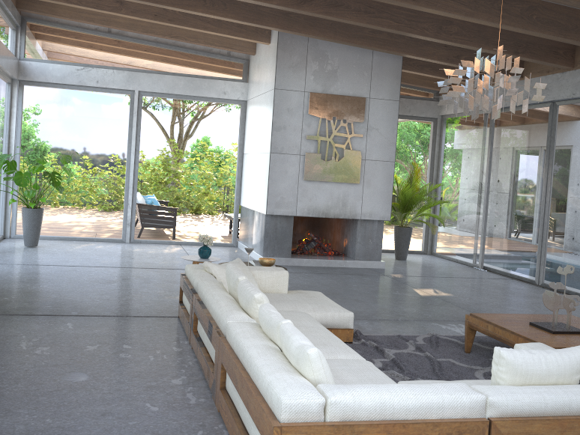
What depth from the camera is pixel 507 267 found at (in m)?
10.9

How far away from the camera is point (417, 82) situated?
40.3ft

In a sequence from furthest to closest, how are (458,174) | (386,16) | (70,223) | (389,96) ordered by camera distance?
1. (458,174)
2. (70,223)
3. (389,96)
4. (386,16)

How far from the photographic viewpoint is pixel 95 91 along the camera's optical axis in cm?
1135

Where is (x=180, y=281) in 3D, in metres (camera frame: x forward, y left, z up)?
(6.24, 1.02, -0.60)

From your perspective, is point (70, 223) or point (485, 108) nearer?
point (485, 108)

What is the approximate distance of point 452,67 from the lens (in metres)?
11.2

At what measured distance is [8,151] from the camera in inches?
434

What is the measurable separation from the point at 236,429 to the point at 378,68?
7.94 metres

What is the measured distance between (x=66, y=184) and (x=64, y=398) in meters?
7.96

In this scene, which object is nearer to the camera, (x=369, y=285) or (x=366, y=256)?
(x=369, y=285)

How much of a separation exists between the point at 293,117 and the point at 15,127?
477 cm

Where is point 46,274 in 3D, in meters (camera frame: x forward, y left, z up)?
(8.03, 2.97, -0.69)

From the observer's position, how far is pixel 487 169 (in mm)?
11371

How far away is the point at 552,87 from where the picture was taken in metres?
9.70

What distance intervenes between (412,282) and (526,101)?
16.1 ft

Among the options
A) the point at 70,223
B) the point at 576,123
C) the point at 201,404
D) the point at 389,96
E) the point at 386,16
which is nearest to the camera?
the point at 201,404

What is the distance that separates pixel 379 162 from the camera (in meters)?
10.5

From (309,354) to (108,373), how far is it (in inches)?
80.0

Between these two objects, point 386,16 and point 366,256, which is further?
point 366,256

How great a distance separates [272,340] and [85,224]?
8586 mm

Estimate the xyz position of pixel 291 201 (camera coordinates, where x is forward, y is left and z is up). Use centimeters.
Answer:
(1021, -3, 24)

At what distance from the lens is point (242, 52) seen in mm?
11397
